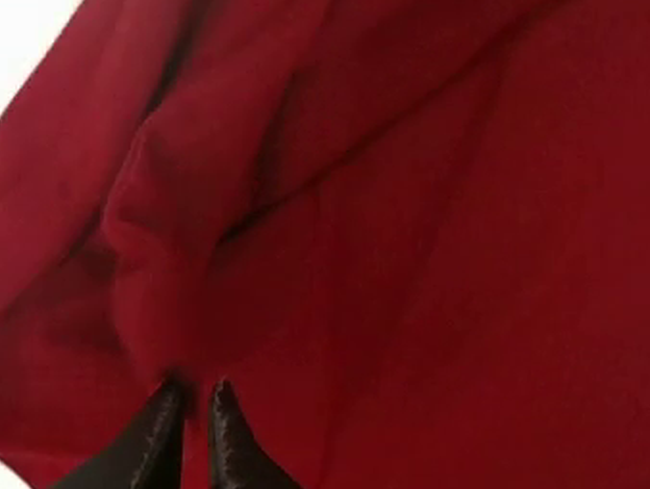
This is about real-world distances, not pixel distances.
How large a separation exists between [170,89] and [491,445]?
0.129m

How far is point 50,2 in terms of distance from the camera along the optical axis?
18.9 cm

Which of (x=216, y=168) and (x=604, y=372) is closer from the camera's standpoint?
(x=216, y=168)

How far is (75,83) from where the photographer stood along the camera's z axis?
0.591 ft

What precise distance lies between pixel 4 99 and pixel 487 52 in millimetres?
122

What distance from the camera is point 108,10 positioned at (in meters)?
0.177

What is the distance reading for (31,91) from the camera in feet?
0.593

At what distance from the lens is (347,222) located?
0.651ft

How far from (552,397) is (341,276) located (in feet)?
0.216

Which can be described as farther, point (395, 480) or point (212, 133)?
point (395, 480)

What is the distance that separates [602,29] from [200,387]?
131 millimetres

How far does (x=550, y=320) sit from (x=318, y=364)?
6.2 cm

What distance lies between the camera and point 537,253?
0.199m

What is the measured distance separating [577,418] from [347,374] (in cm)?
6.3

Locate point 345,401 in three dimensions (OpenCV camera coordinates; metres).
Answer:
(0.005, 0.044, 0.211)

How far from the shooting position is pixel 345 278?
0.202 metres

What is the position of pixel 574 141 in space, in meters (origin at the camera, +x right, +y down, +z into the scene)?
(0.059, -0.024, 0.192)

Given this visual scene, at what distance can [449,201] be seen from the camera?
0.196 m

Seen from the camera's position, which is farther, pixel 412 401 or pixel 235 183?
pixel 412 401

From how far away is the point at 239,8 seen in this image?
0.587ft

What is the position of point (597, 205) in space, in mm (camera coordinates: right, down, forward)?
(66, -9, 196)
